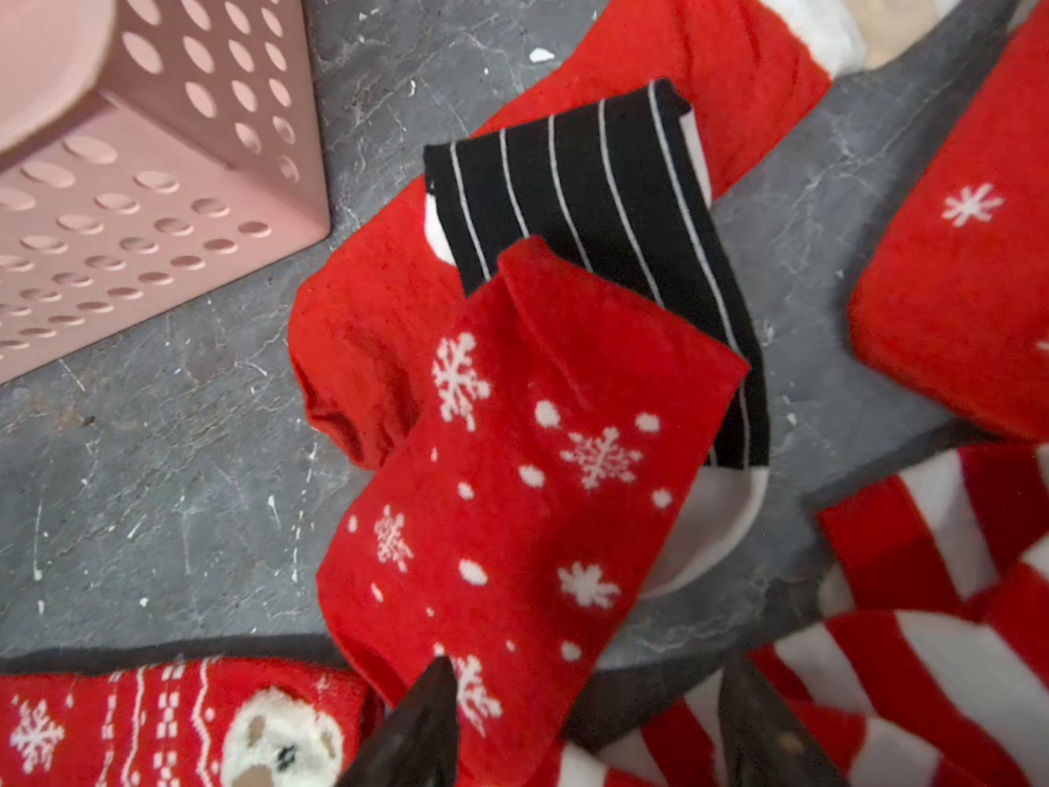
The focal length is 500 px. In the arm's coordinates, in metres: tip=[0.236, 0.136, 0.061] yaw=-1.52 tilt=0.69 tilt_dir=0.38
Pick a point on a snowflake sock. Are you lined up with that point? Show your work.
Snowflake sock: pixel (527, 503)
Spot straight below the gripper: (645, 617)
Error right in the picture ≈ -0.018 m
Error up in the picture ≈ 0.031 m
Picture right, in the arm's axes = (cos(yaw), sin(yaw)) = (cos(-1.52), sin(-1.52)) = (0.051, -0.999)
Picture up, in the arm's axes = (-sin(yaw), cos(yaw)) = (0.999, 0.051)
Move = error right × picture right + error up × picture up = -0.018 × (0.051, -0.999) + 0.031 × (0.999, 0.051) = (0.030, 0.020) m
New position = tip + move = (0.236, 0.136) + (0.030, 0.020) = (0.266, 0.156) m
Distance to move = √(0.030² + 0.020²) = 0.036 m
Lined up (within 0.02 m)? 0.036 ≥ 0.02, so no
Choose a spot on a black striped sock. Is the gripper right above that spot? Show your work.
Black striped sock: pixel (605, 193)
Spot straight below the gripper: (645, 617)
Error right in the picture ≈ -0.005 m
Error up in the picture ≈ 0.106 m
Picture right, in the arm's axes = (cos(yaw), sin(yaw)) = (cos(-1.52), sin(-1.52)) = (0.051, -0.999)
Picture up, in the arm's axes = (-sin(yaw), cos(yaw)) = (0.999, 0.051)
Move = error right × picture right + error up × picture up = -0.005 × (0.051, -0.999) + 0.106 × (0.999, 0.051) = (0.106, 0.010) m
New position = tip + move = (0.236, 0.136) + (0.106, 0.010) = (0.342, 0.146) m
Distance to move = √(0.106² + 0.010²) = 0.106 m
Lined up (within 0.02 m)? 0.106 ≥ 0.02, so no
